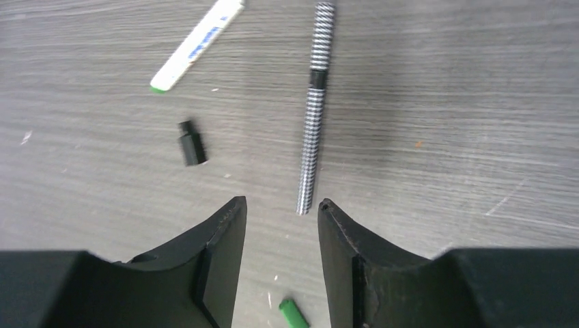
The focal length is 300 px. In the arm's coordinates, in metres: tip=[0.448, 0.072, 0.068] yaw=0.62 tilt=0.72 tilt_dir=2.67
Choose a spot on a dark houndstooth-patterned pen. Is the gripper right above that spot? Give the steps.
Dark houndstooth-patterned pen: pixel (308, 162)
Where the gripper would land: (308, 178)
Offset right in the picture ≈ 0.000 m
Offset up in the picture ≈ 0.011 m
Picture right, in the arm's axes = (cos(yaw), sin(yaw)) = (cos(0.62), sin(0.62)) = (0.814, 0.581)
Picture up, in the arm's axes = (-sin(yaw), cos(yaw)) = (-0.581, 0.814)
Move = offset right * picture right + offset up * picture up = 0.000 * (0.814, 0.581) + 0.011 * (-0.581, 0.814) = (-0.006, 0.009) m
Target = tip + move = (0.448, 0.072) + (-0.006, 0.009) = (0.442, 0.081) m
Distance to move = sqrt((-0.006)^2 + 0.009^2) = 0.011 m
Lined up (within 0.02 m)? 0.011 < 0.02, so yes
